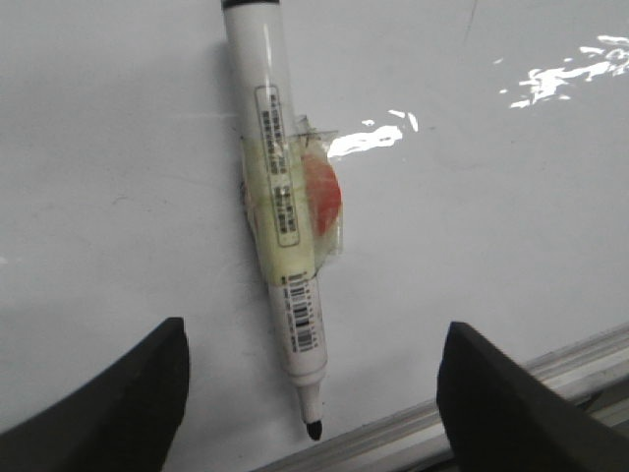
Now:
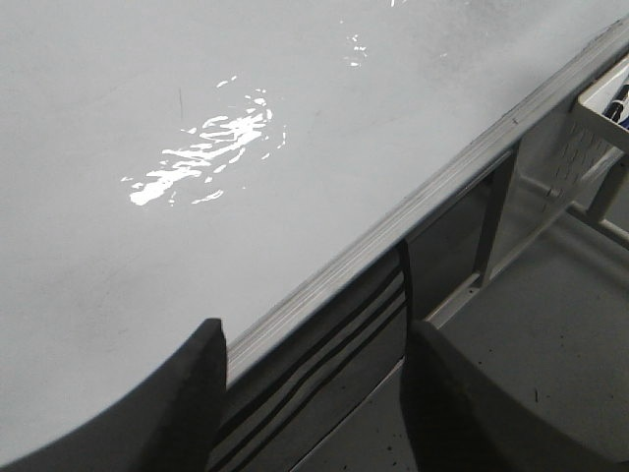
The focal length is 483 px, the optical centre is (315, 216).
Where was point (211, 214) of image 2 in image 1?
[453, 205]
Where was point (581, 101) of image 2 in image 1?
out of view
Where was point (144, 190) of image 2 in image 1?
[376, 136]
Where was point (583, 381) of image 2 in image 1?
out of view
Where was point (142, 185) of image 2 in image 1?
[376, 127]
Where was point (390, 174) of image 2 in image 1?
out of view
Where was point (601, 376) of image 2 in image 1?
out of view
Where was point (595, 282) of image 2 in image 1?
out of view
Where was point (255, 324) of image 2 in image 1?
hidden
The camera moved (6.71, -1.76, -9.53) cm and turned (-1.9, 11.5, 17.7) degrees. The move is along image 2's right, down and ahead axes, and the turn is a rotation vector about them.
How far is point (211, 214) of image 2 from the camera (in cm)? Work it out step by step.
Match in image 1: (453, 205)
Lens distortion: small
Without the rotation = (453, 205) rotated by (1.9, -11.5, -17.7) degrees = (342, 164)
Parallax in x = 342 − 211 = 131 px
Pixels from centre = 342 − 315 = 27 px
Depth = (focal length × move right − pixels from centre × move ahead) ÷ parallax = (483 × 6.71 − 27 × (-9.53)) ÷ 131 = (3240.93 − (-257.31)) ÷ 131 = 3498.24 ÷ 131 = 26.7 cm
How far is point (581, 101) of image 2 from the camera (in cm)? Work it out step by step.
Match in image 1: out of view, so can't triangulate
Estimated depth ≈ 52.0 cm
